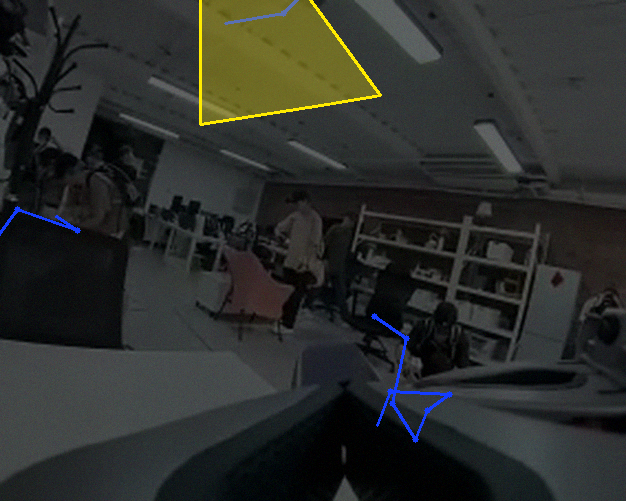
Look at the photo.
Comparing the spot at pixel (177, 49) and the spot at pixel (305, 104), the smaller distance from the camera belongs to the spot at pixel (177, 49).
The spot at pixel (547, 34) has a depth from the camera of 6 ft.
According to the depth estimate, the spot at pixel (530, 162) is 12 ft from the camera.
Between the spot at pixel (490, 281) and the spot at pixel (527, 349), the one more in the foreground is the spot at pixel (527, 349).
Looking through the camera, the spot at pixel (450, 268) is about 15 ft away.
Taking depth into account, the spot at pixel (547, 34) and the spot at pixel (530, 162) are 8 ft apart.
